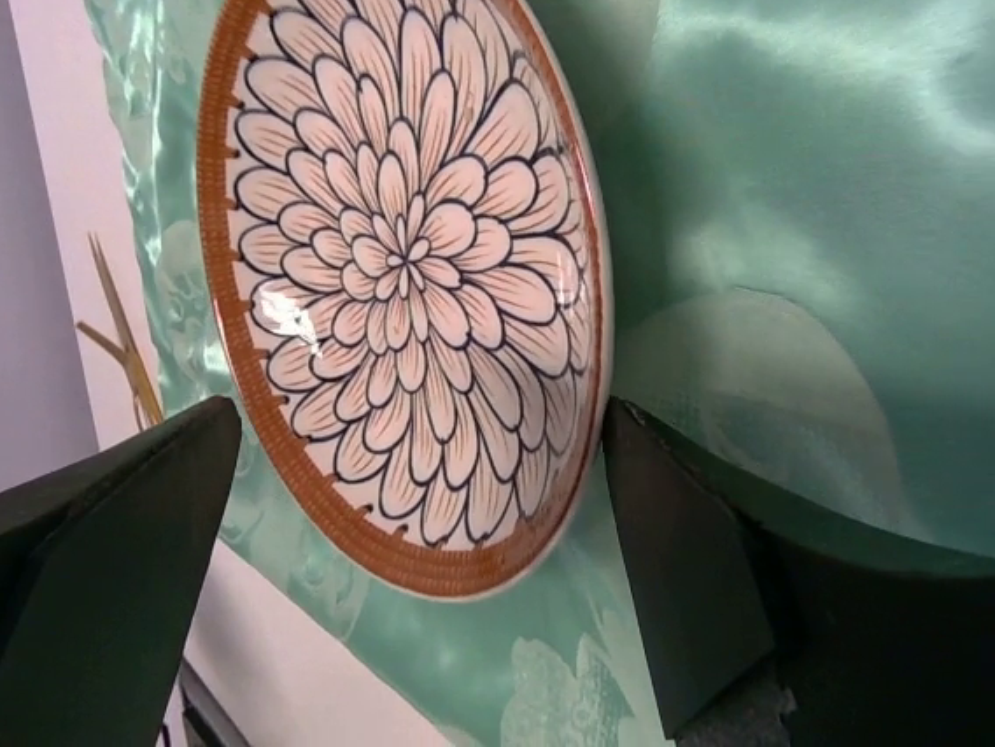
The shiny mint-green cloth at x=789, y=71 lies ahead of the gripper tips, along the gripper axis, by 1.6 in.
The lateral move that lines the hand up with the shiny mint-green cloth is 2.8 in right.
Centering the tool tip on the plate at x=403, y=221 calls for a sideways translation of 0.4 in left.
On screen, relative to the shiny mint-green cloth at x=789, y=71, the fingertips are lower.
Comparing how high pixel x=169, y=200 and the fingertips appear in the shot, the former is higher.
